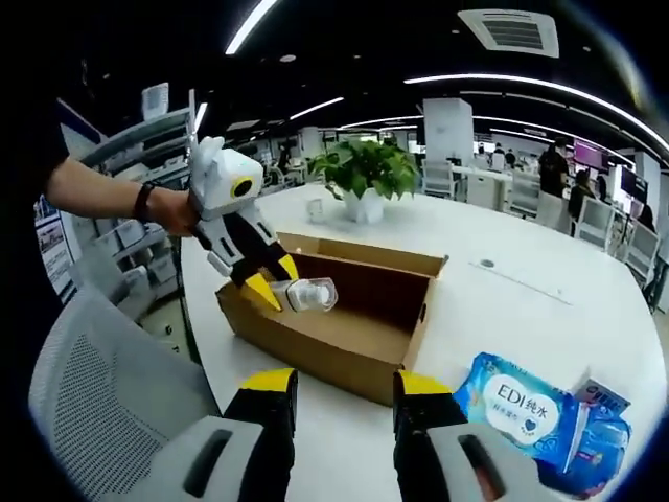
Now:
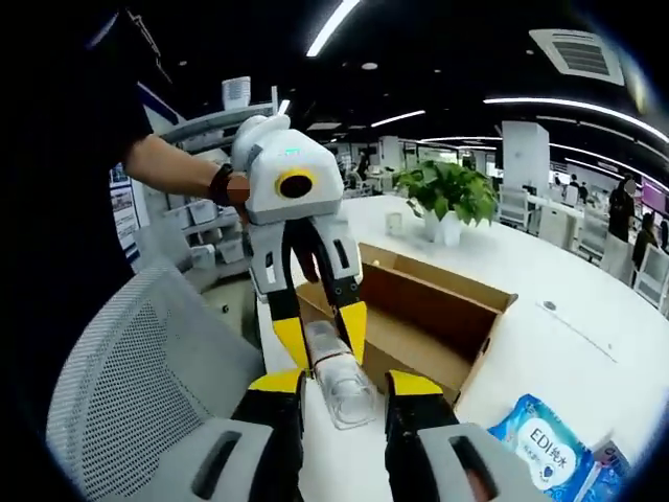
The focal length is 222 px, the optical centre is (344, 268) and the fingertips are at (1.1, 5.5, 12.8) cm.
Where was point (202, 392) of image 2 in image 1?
[154, 419]
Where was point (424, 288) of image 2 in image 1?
[350, 266]
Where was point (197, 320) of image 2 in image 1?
[136, 347]
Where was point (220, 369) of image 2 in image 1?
[165, 392]
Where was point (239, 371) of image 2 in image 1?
[186, 391]
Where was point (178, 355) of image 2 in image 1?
[122, 385]
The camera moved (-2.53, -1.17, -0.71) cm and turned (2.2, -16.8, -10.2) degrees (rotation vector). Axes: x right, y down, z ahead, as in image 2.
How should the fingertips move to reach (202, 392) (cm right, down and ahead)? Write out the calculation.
In image 1: (154, 419)
Lens distortion: too large to triangulate
Depth ≈ 18.9 cm
Right of the camera ≈ -16.6 cm
Down from the camera ≈ 14.5 cm
Offset = (right, down, depth) - fingertips = (-16.6, 14.5, 18.9) - (1.1, 5.5, 12.8) = (-17.7, 9.0, 6.1) cm
Between the fingers? no
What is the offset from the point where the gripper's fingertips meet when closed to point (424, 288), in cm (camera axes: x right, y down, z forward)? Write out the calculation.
In image 1: (350, 266)
Lens distortion: too large to triangulate
Depth ≈ 34.3 cm
Right of the camera ≈ 13.1 cm
Down from the camera ≈ 3.1 cm
Offset = (right, down, depth) - fingertips = (13.1, 3.1, 34.3) - (1.1, 5.5, 12.8) = (12.0, -2.4, 21.5) cm
Between the fingers? no
